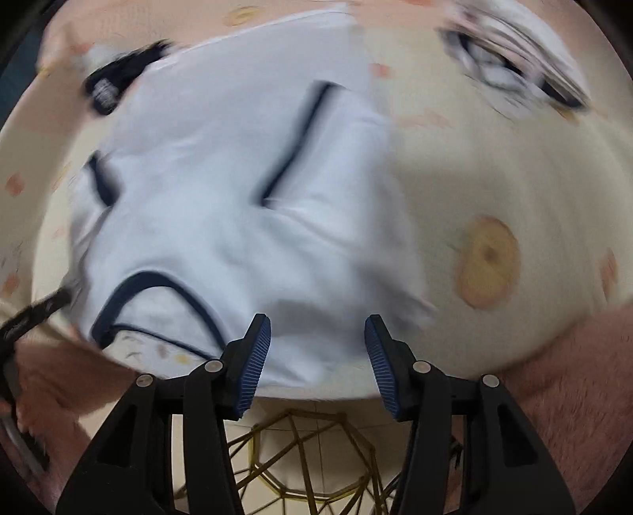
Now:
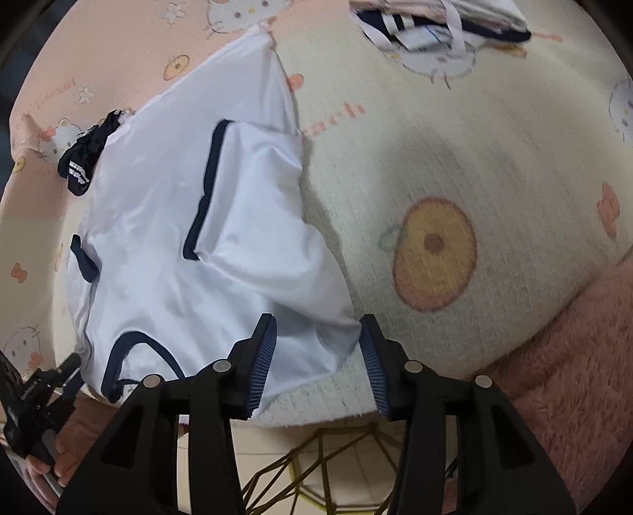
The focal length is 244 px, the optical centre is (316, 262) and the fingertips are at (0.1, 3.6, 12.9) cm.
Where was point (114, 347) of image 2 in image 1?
[122, 286]
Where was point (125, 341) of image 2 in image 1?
[138, 281]
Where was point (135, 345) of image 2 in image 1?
[150, 288]
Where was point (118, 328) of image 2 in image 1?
[134, 265]
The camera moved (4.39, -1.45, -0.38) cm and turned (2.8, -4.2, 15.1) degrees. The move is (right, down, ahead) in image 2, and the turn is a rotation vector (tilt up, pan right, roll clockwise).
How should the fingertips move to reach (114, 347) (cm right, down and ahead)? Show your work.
In image 1: (122, 286)
Lens distortion: too large to triangulate
Depth: about 15.7 cm
Right of the camera: about -18.6 cm
Down from the camera: about 7.8 cm
From the fingertips = (right, down, depth) - fingertips = (-18.6, 7.8, 15.7) - (0.1, 3.6, 12.9) = (-18.7, 4.2, 2.8) cm
Between the fingers? no
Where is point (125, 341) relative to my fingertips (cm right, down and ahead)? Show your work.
In image 1: (138, 281)
Lens distortion: too large to triangulate
Depth: about 15.6 cm
Right of the camera: about -16.7 cm
Down from the camera: about 6.9 cm
From the fingertips = (right, down, depth) - fingertips = (-16.7, 6.9, 15.6) - (0.1, 3.6, 12.9) = (-16.8, 3.3, 2.7) cm
Between the fingers? no
